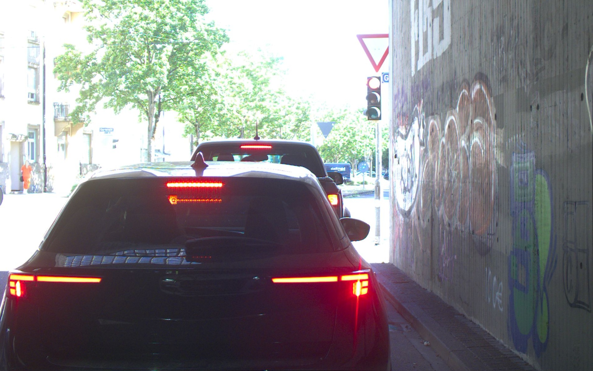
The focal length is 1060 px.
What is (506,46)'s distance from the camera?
28.0 feet

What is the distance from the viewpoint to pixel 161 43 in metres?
54.2

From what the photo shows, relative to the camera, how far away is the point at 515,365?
25.5 feet

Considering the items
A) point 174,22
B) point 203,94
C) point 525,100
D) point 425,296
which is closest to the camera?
point 525,100

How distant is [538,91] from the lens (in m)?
7.50

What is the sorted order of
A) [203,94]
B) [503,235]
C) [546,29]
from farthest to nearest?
[203,94]
[503,235]
[546,29]

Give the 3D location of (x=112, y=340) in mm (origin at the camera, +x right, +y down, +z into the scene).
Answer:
(-736, 640, 4286)

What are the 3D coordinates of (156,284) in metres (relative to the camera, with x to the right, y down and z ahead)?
(-0.57, 0.42, 4.32)

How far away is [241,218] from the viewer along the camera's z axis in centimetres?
480

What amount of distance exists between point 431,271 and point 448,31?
9.68 feet

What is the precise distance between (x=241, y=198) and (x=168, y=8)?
51550 millimetres

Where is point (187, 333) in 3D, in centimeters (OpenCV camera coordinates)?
(-44, 61, 430)

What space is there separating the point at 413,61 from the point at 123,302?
34.6 feet

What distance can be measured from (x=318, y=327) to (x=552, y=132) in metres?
3.42

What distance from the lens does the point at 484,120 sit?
9.46m

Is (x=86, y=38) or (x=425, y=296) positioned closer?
(x=425, y=296)

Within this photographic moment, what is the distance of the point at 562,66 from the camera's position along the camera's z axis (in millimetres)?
6907

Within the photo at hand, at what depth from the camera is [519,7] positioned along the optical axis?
806 centimetres

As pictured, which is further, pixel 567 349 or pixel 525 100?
pixel 525 100

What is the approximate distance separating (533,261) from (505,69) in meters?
1.70

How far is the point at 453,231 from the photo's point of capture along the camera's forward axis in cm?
1109

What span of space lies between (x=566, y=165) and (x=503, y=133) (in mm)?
1911

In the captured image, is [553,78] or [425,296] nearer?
[553,78]
